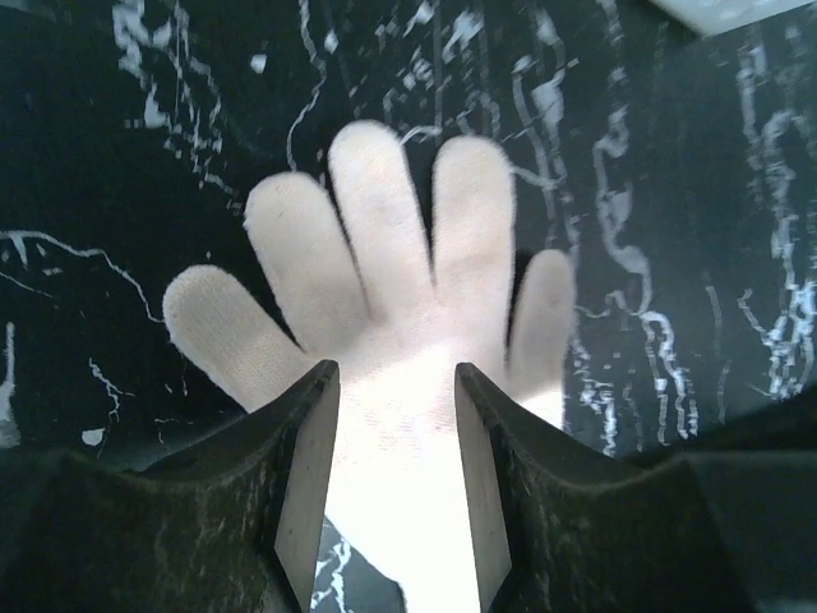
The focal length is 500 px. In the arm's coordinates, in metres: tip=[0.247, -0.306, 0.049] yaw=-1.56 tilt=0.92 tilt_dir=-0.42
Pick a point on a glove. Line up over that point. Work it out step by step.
Glove: pixel (373, 305)
Going straight down, the gripper lands at: (352, 358)
Error right in the picture ≈ 0.008 m
Error up in the picture ≈ 0.019 m
Picture right, in the arm's axes = (cos(yaw), sin(yaw)) = (cos(-1.56), sin(-1.56)) = (0.011, -1.000)
Picture up, in the arm's axes = (-sin(yaw), cos(yaw)) = (1.000, 0.011)
Move = error right × picture right + error up × picture up = 0.008 × (0.011, -1.000) + 0.019 × (1.000, 0.011) = (0.019, -0.008) m
New position = tip + move = (0.247, -0.306) + (0.019, -0.008) = (0.266, -0.314) m
Length of the move = √(0.019² + (-0.008)²) = 0.021 m
Lined up to begin with (within 0.02 m)? 0.021 ≥ 0.02, so no
